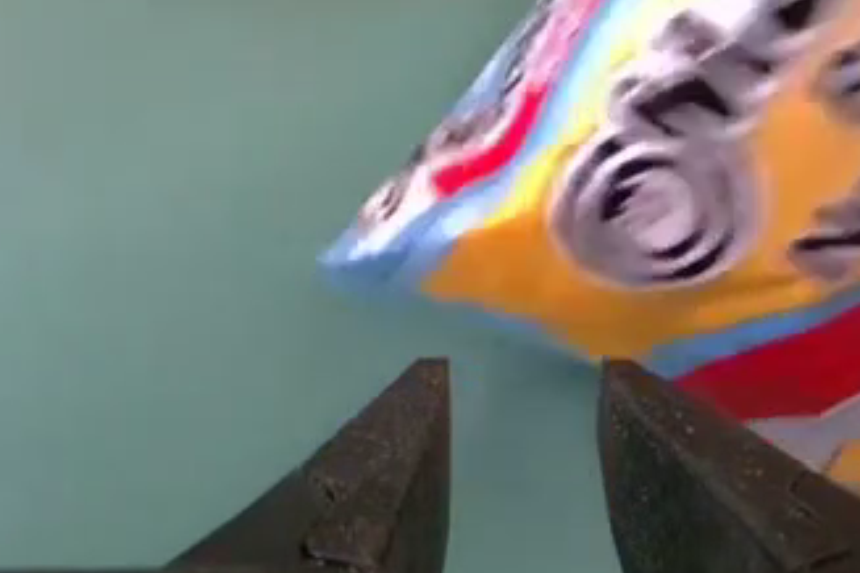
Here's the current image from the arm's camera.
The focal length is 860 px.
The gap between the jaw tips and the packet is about 0.047m.
